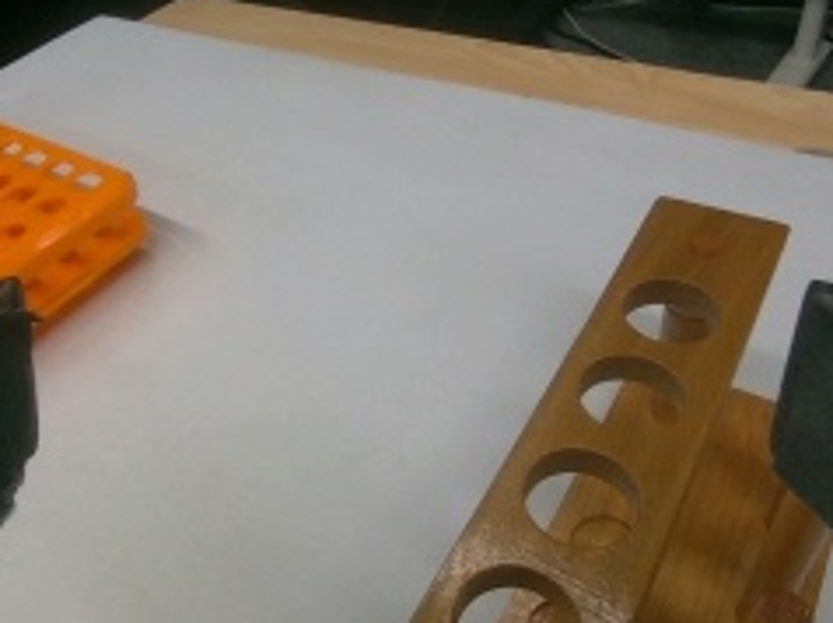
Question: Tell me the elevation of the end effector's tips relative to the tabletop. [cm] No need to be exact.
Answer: About 15cm

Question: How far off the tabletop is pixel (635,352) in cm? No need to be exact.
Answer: About 9cm

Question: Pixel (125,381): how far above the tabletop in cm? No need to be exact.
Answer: About 0cm

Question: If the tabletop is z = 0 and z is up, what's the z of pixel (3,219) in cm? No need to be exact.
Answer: About 4cm

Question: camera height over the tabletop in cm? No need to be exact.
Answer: About 23cm

